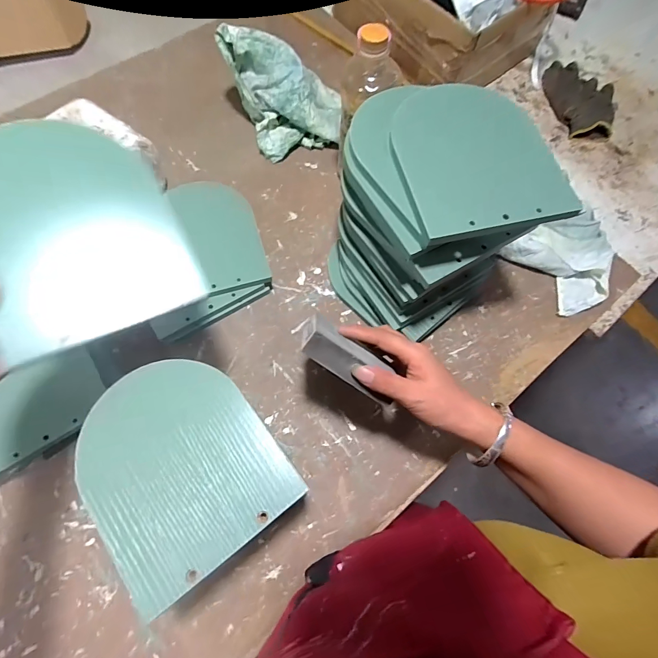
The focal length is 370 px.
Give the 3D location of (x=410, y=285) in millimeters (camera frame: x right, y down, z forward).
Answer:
(89, -47, 404)

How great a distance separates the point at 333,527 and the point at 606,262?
1.685 ft

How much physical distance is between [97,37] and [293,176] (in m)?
0.483

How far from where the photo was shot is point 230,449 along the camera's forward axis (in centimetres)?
31.4

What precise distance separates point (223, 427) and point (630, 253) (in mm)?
662

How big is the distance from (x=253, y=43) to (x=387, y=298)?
1.419 ft

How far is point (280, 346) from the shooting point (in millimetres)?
491

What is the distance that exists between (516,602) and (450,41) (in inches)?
29.01

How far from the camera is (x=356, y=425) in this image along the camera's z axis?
1.505 feet

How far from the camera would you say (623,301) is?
557 millimetres

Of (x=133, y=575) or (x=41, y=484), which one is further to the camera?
(x=41, y=484)

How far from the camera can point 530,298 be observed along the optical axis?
534 mm

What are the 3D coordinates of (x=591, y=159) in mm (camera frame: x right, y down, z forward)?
(468, -303, 665)

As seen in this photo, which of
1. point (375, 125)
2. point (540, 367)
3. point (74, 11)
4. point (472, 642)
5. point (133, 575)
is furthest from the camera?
point (74, 11)

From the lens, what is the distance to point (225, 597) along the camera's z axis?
1.283 ft

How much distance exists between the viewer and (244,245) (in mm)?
496

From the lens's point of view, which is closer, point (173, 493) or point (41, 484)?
point (173, 493)

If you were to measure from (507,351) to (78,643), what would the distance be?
58.6 cm

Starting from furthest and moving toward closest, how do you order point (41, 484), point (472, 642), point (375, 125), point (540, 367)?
1. point (540, 367)
2. point (41, 484)
3. point (375, 125)
4. point (472, 642)

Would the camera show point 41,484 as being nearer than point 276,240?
Yes

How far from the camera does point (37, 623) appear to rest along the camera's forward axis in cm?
37.8

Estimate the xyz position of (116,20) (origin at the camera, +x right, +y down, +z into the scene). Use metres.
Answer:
(-0.400, -0.580, 0.700)

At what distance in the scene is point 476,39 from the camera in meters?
0.574
